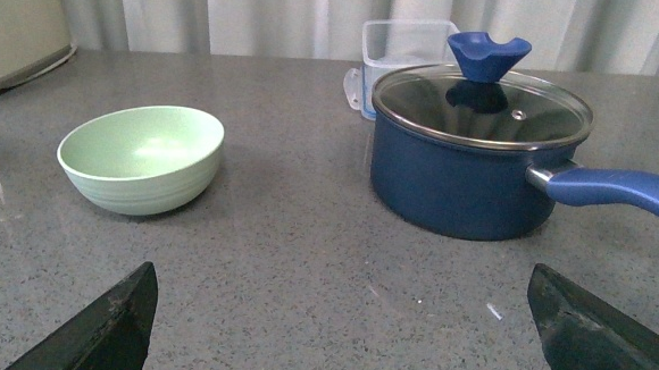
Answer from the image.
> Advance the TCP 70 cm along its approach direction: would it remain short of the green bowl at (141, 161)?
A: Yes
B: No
B
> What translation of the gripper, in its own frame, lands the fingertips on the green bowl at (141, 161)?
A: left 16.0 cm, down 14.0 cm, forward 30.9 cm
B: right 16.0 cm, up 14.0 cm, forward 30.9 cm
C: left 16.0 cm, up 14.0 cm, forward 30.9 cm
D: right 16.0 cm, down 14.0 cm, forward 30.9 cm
A
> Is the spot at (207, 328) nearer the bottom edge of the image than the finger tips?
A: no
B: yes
B
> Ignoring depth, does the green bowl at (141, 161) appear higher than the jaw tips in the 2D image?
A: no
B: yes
B
